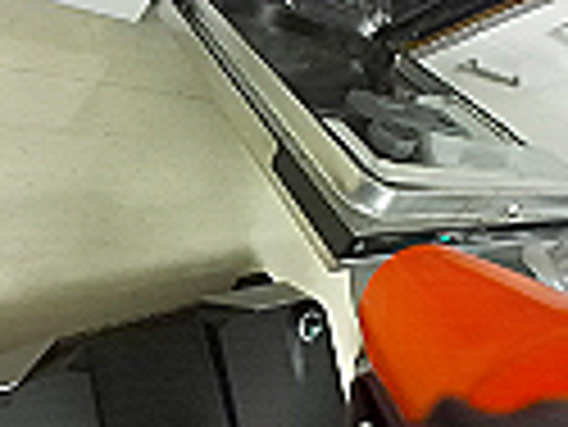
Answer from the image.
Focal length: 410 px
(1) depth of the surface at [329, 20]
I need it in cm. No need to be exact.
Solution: 101 cm.
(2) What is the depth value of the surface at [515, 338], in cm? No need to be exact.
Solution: 10 cm.
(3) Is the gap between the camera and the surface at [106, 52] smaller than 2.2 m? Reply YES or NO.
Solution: YES.
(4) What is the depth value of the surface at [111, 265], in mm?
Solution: 857 mm.
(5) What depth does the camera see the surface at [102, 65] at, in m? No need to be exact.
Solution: 0.87 m.
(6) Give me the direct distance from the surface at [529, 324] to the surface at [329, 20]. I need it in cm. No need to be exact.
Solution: 104 cm.
